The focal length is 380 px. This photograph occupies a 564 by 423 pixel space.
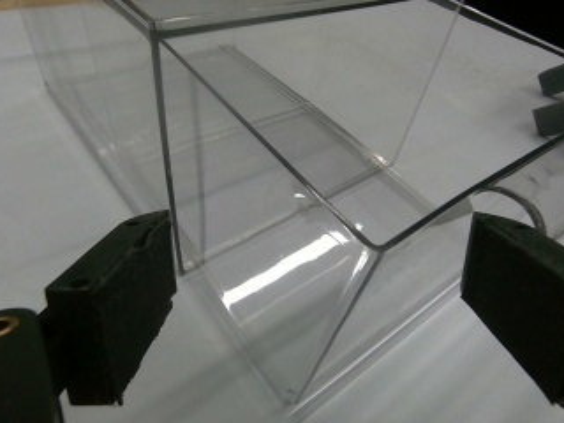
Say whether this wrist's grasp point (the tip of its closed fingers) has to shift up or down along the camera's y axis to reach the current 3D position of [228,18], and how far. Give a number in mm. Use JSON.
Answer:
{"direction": "up", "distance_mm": 63}

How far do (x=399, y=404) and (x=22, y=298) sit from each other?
16.3 cm

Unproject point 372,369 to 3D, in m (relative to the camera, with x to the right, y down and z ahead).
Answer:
(0.038, 0.066, 0.161)

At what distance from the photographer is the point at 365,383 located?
6.14 inches

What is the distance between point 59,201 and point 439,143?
25.4 centimetres

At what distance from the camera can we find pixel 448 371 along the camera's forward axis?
0.539 feet

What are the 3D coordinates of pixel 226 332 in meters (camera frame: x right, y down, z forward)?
(-0.024, 0.052, 0.163)

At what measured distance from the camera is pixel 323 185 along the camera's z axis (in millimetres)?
234

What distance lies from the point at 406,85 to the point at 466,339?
0.459ft

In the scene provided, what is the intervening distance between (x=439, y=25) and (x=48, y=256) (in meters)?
0.22

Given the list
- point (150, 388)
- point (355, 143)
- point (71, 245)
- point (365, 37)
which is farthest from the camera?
point (355, 143)

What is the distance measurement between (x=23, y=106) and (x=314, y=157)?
0.20 metres

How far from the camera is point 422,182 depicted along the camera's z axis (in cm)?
25.1

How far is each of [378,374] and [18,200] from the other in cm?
19.5

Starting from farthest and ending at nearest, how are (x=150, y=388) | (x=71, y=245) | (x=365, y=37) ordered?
1. (x=365, y=37)
2. (x=71, y=245)
3. (x=150, y=388)

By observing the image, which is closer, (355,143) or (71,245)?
(71,245)

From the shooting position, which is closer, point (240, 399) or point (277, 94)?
point (240, 399)

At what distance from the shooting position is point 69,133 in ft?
0.78

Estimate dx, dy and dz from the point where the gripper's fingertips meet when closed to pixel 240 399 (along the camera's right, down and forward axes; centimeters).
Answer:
(-2.5, 6.4, 3.2)

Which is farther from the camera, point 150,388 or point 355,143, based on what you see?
point 355,143

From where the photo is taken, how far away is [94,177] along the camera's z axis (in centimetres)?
21.5

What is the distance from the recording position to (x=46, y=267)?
17.3cm

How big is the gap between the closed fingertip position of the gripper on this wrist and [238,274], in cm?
8.0

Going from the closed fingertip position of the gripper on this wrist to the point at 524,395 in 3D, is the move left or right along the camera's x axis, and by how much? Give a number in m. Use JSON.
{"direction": "right", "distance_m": 0.093}

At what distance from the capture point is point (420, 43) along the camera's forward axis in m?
0.20

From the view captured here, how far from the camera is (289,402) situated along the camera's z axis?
147 millimetres

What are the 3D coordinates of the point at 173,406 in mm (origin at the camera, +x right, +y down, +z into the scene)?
(-40, 72, 141)
